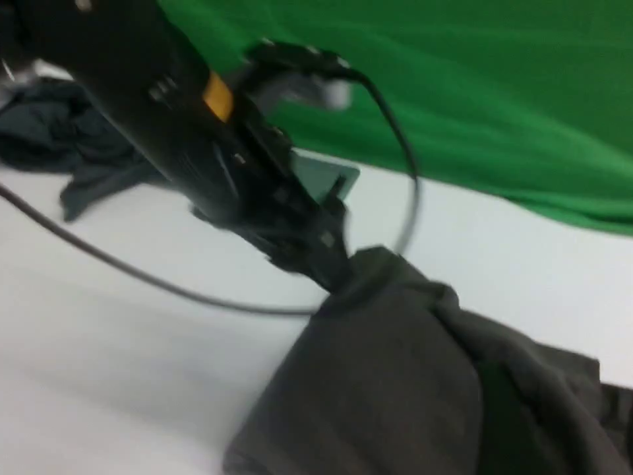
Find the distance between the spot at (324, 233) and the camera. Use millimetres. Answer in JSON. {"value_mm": 385}
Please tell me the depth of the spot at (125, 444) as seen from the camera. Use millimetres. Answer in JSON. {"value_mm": 500}
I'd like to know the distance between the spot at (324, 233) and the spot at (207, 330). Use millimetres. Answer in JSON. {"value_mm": 234}
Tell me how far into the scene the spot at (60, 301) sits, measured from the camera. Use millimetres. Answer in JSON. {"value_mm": 614}
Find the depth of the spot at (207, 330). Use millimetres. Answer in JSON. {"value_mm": 572}
